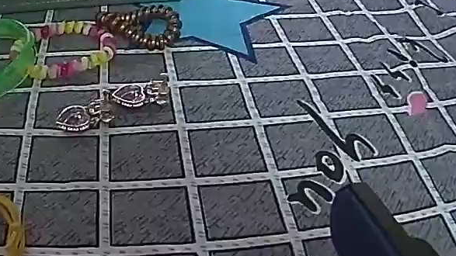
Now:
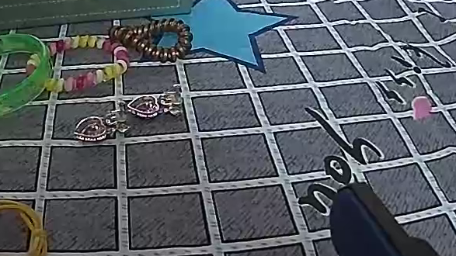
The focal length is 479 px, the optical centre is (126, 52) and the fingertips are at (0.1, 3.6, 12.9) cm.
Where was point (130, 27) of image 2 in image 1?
[118, 13]
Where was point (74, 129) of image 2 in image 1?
[56, 119]
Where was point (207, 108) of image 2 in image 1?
[195, 99]
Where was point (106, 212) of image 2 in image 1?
[87, 206]
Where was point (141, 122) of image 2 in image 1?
[126, 112]
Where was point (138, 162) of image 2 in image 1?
[122, 154]
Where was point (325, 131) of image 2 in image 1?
[318, 125]
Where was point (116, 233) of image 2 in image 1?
[96, 229]
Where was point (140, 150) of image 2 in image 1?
[125, 141]
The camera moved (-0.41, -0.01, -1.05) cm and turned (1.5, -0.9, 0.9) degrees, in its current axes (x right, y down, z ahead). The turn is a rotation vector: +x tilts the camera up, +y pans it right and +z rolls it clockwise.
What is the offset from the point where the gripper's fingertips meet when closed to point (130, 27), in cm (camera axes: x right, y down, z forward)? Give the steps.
In image 1: (118, 13)
Lens distortion: small
Without the rotation = (118, 13) rotated by (-1.5, 0.9, -0.9) degrees = (125, 26)
Parallax in x = 125 - 130 = -5 px, too small to triangulate
Depth by eye ≈ 36.3 cm
Right of the camera = (x - centre x) × depth / focal length = (130 - 126) × 36.3 / 479 = 0.3 cm
Down from the camera = (y - centre y) × depth / focal length = (27 - 52) × 36.3 / 479 = -1.9 cm
From the fingertips = (right, down, depth) - fingertips = (0.3, -1.9, 36.3) - (0.1, 3.6, 12.9) = (0.2, -5.5, 23.4) cm
Between the fingers? no
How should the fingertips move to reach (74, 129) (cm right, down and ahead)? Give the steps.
In image 1: (56, 119)
Lens distortion: small
Without the rotation = (56, 119) rotated by (-1.5, 0.9, -0.9) degrees = (65, 133)
Parallax in x = 65 - 74 = -9 px, too small to triangulate
Depth by eye ≈ 28.3 cm
Right of the camera = (x - centre x) × depth / focal length = (74 - 126) × 28.3 / 479 = -3.1 cm
Down from the camera = (y - centre y) × depth / focal length = (129 - 52) × 28.3 / 479 = 4.5 cm
From the fingertips = (right, down, depth) - fingertips = (-3.1, 4.5, 28.3) - (0.1, 3.6, 12.9) = (-3.2, 0.9, 15.4) cm
Between the fingers? no
